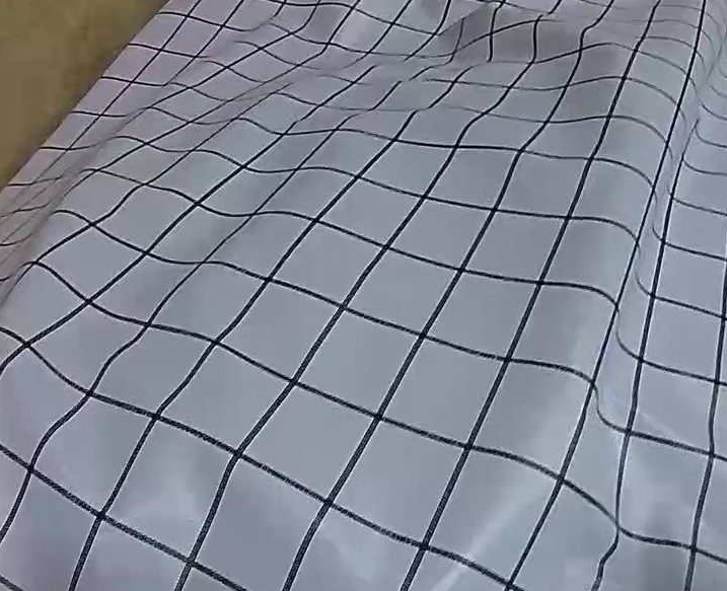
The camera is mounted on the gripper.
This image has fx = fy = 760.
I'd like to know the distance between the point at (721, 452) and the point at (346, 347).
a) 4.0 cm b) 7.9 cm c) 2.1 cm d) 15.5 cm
d
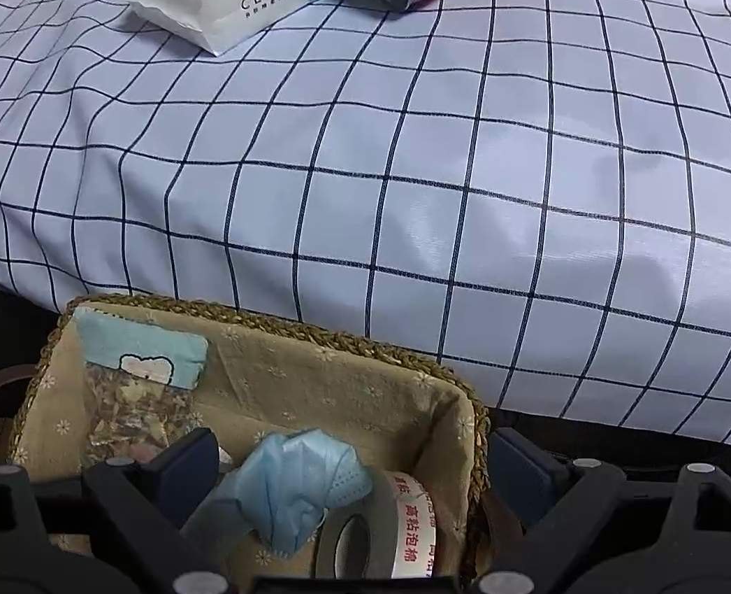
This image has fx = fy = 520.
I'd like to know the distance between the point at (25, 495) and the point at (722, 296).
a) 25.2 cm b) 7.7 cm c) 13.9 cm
a
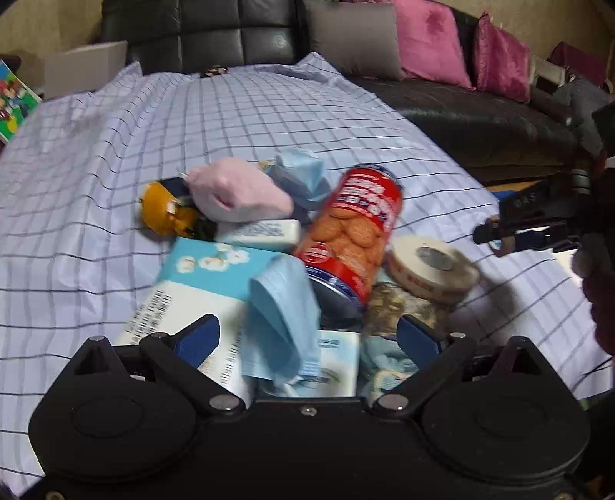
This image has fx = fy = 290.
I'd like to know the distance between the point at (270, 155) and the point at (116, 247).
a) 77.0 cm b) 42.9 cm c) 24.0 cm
c
